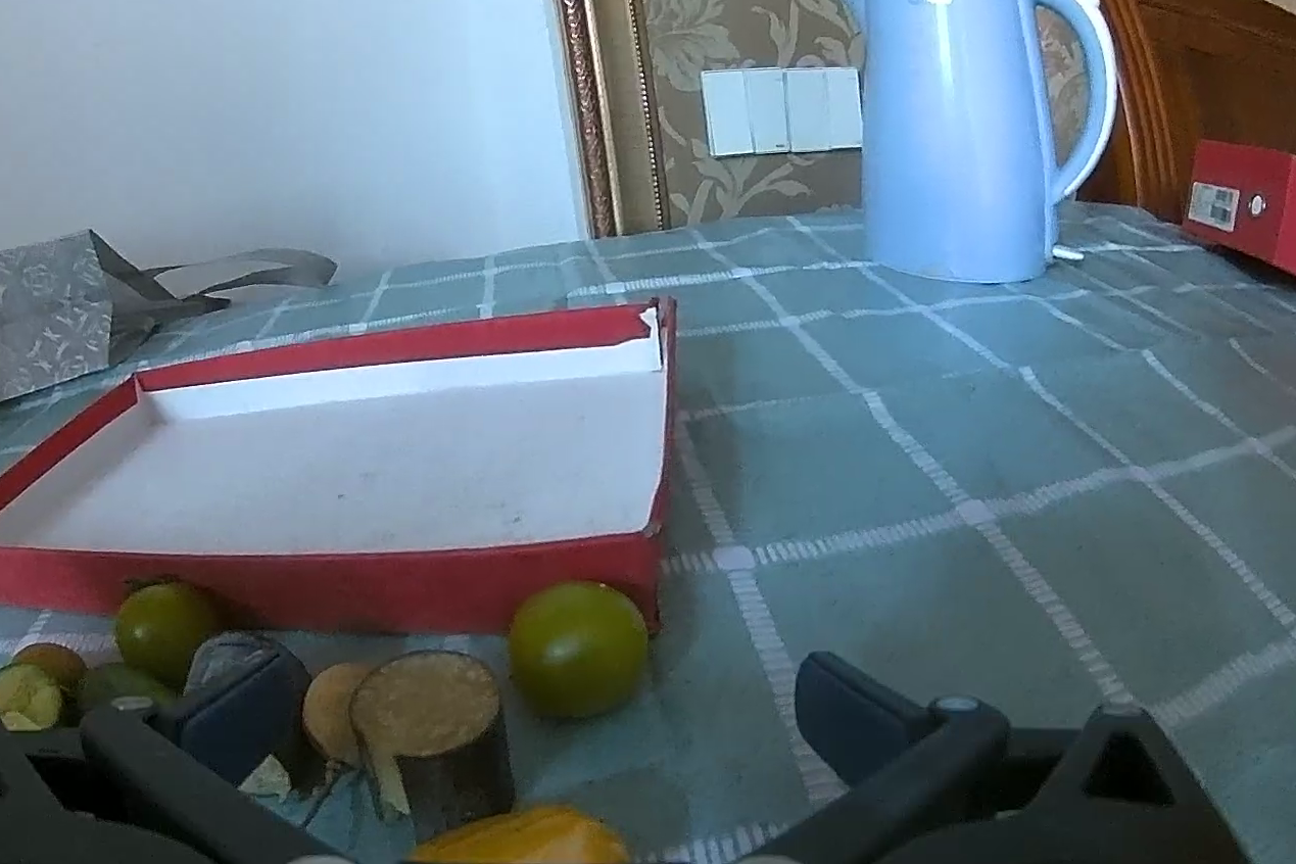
Query: how wide the green round fruit at 580,633 is?
Result: 1.3 inches
Query: How far would I have to move to get from the blue kettle at 966,181 to the green round fruit at 580,633 in a straight line?
Result: 17.7 inches
Query: How far from the camera would you say the red box at 541,421 is?
Result: 13.5 inches
